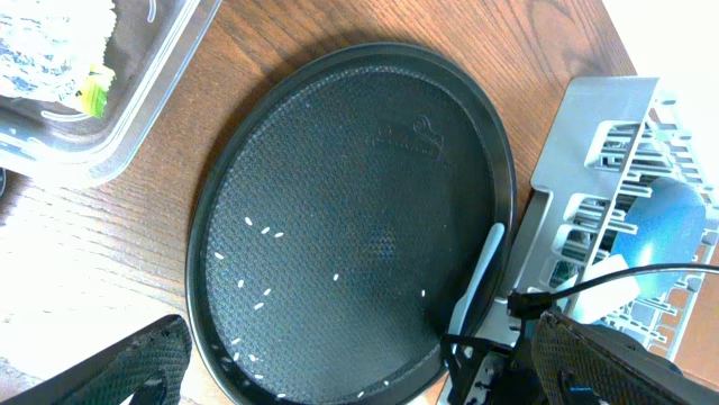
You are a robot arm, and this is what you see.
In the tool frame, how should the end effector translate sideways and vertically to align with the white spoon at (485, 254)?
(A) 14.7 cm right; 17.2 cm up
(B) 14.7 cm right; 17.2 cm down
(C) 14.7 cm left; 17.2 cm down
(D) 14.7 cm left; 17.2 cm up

(B)

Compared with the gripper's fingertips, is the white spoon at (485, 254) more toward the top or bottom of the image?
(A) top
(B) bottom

(A)

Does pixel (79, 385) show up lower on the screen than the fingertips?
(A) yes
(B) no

(A)

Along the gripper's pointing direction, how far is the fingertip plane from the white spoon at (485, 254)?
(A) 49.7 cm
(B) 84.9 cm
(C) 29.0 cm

(C)

